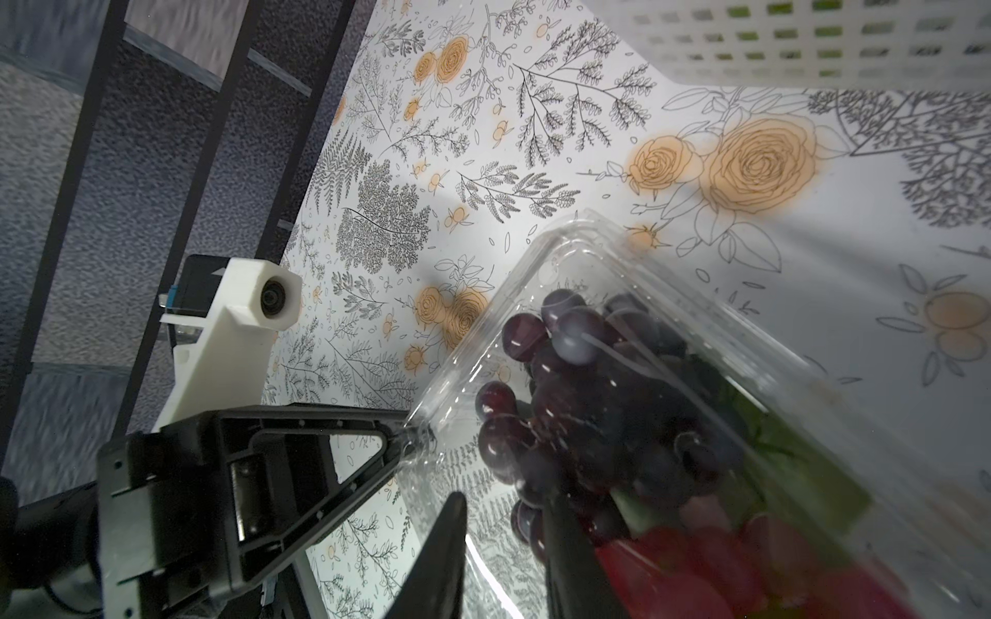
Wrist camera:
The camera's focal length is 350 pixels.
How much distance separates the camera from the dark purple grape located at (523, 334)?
approximately 5.9 inches
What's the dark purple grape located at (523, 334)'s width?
approximately 0.7 inches
